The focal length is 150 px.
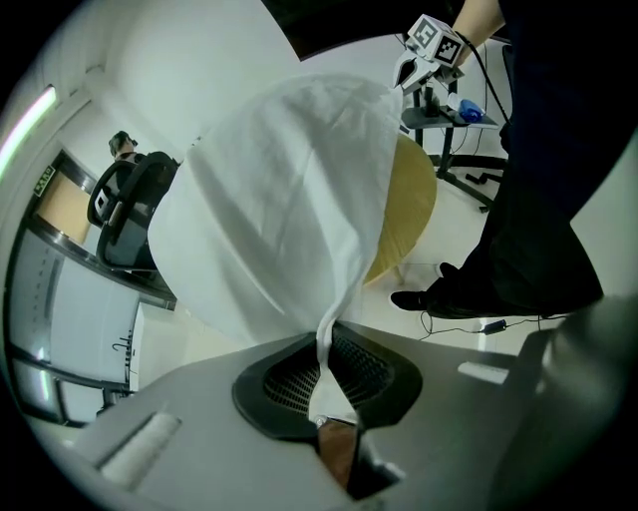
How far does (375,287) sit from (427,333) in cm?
38.7

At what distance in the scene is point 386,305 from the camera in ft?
2.562

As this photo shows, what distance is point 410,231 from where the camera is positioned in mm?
208

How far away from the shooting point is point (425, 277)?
2.463ft

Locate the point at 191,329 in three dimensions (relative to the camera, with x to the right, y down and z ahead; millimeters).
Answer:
(-1516, 921, 1320)

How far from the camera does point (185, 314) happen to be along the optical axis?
4.853ft

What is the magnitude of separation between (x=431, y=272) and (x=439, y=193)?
62.1 centimetres

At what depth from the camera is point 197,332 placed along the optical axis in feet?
4.134

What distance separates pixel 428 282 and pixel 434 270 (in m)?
0.081

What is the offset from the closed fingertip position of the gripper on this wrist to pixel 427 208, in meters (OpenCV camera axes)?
(0.165, -0.124, 0.103)

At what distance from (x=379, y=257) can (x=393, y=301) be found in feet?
2.214

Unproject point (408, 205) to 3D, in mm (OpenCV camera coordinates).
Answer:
(146, -78, 228)

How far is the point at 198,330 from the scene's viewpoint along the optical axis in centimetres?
126.8

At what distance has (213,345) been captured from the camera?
1103 mm

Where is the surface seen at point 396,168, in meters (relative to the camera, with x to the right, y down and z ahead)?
(0.155, -0.173, 0.272)

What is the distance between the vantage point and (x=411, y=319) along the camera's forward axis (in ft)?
2.306

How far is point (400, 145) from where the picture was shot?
294 mm

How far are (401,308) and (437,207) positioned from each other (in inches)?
28.92

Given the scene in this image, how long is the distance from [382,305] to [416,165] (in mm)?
739
